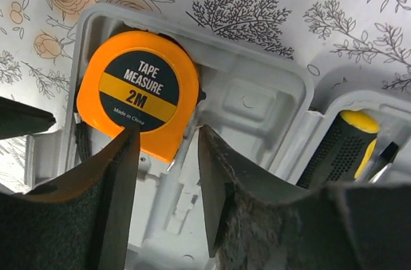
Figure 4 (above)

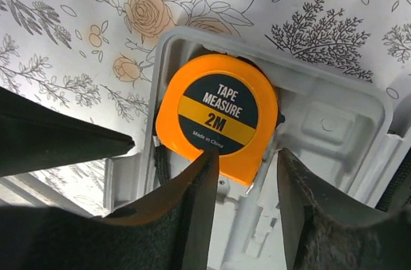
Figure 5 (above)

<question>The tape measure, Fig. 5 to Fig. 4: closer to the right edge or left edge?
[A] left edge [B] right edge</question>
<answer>[A] left edge</answer>
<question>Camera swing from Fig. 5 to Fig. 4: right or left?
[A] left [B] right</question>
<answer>[B] right</answer>
